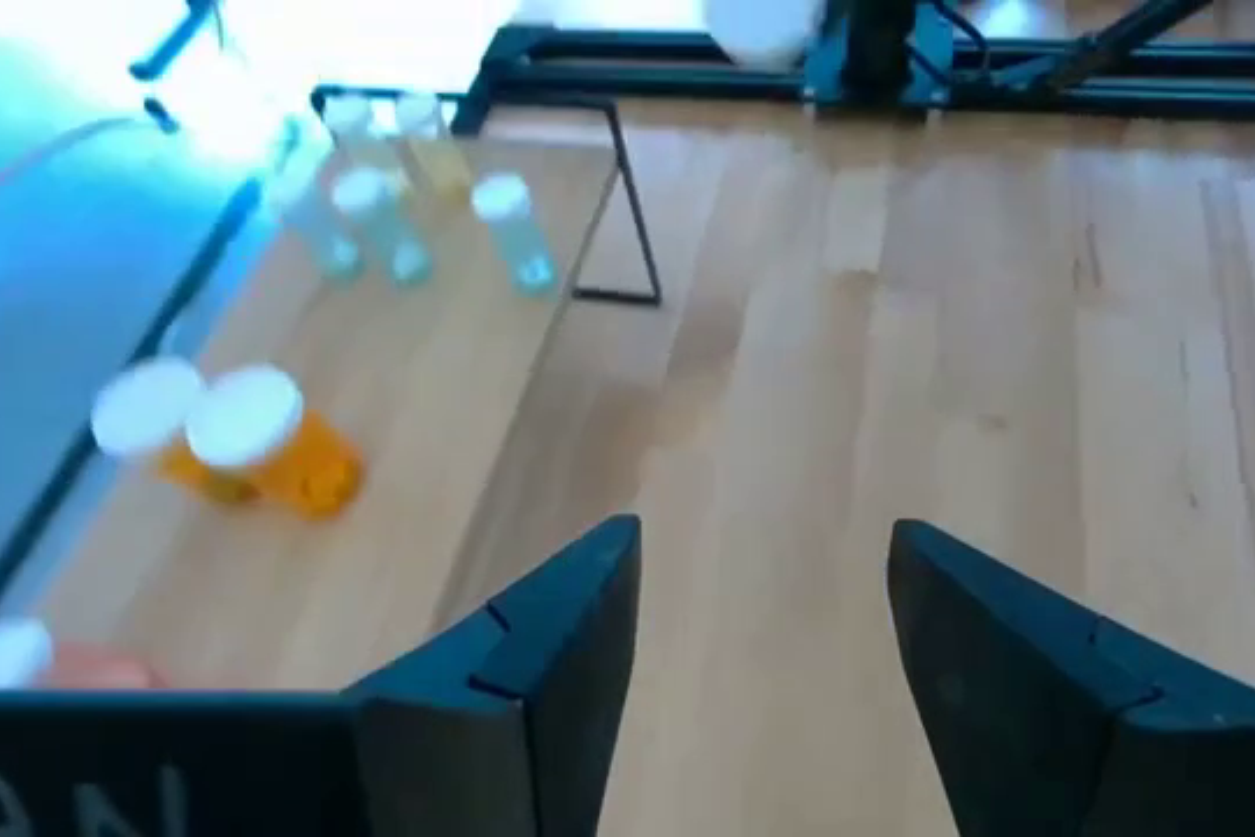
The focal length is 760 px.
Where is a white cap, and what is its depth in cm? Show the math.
Position in the image: (245, 417)
Opposite edges: (202, 459), (288, 374)
Apparent size = √((288 − 202)² + (459 − 374)²) = 121 px
Physical size ≈ 4.7 cm
Distance from the camera = focal length × physical size ÷ apparent size = 760 × 4.7 ÷ 121 = 29.5 cm
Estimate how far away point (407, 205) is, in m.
0.455
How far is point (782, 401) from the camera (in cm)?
53.0
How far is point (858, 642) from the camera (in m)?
0.440
